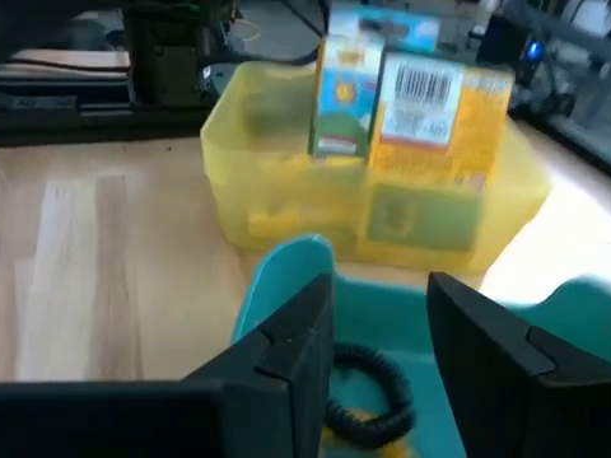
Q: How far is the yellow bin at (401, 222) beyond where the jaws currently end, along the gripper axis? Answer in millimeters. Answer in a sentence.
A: Projected onto the approach axis, the distance from the fingertips to the yellow bin at (401, 222) comes to 120 millimeters.
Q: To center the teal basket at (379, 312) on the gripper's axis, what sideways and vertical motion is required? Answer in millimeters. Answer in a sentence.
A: To line the gripper up with the teal basket at (379, 312) in its own frame, it should move 3 millimeters to the right and 45 millimeters down.
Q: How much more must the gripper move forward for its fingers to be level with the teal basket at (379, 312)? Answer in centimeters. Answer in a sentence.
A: Along the gripper's pointing direction, the teal basket at (379, 312) lies ahead of the fingertips by 6.4 centimeters.
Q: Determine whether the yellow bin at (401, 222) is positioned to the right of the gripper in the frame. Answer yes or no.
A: yes
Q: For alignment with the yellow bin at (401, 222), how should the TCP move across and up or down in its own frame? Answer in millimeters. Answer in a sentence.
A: In the gripper's own frame, pointing the fingers straight at the yellow bin at (401, 222) calls for a shift of 18 millimeters to the right and 22 millimeters down.
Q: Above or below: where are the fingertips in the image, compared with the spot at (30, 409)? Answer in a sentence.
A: The fingertips appear above the spot at (30, 409) in the image.
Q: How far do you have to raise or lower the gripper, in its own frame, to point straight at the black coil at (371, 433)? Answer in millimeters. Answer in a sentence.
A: The TCP, moving up or down in the gripper's frame to center on the black coil at (371, 433), needs to go 65 millimeters down.
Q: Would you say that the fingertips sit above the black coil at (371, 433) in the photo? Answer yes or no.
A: Yes.
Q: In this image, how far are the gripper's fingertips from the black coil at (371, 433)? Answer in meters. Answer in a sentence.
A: Measured from the fingertips, the black coil at (371, 433) is 0.067 meters away.
